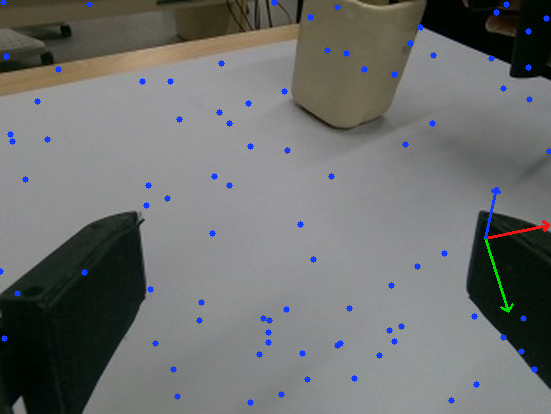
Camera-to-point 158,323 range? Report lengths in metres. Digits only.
0.191
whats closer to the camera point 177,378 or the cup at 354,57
point 177,378
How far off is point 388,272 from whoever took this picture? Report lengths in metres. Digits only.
0.234
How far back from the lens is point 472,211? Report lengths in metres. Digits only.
0.285
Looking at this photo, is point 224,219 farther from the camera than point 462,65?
Nope.
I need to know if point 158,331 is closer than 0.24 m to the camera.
Yep.
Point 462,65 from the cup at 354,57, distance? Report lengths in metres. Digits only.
0.294
